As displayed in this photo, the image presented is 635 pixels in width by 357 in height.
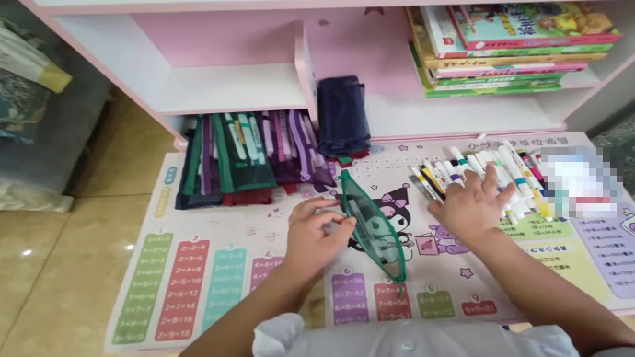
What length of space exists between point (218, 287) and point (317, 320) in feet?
0.505

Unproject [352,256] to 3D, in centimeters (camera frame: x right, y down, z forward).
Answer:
(5.5, 15.8, 42.7)

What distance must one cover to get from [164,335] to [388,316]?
0.294 m

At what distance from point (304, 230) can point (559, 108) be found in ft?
2.008

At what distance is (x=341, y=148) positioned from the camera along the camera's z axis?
18.02 inches

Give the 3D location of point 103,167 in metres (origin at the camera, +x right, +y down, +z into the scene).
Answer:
(-0.909, -0.063, 1.386)

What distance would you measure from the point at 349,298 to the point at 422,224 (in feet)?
0.608

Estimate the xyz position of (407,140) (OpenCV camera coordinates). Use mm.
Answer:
(179, -100, 541)

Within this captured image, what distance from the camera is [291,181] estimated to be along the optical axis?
19.11 inches

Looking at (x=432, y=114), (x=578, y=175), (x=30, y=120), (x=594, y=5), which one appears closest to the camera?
(x=594, y=5)

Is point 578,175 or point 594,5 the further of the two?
point 578,175

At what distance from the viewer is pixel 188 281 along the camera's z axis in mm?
435

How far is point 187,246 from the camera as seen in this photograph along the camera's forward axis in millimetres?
468

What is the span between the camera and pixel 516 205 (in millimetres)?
402

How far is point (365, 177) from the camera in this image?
1.651 ft

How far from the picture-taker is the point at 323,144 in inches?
19.00

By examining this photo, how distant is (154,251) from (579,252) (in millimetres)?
655

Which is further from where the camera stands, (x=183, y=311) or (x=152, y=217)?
(x=152, y=217)

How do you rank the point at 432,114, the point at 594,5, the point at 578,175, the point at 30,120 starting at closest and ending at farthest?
the point at 594,5, the point at 578,175, the point at 432,114, the point at 30,120

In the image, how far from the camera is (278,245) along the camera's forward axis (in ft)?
1.474

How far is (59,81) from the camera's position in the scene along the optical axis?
3.634 ft

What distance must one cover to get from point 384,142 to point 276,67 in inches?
10.67

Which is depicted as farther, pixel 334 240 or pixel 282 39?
pixel 282 39
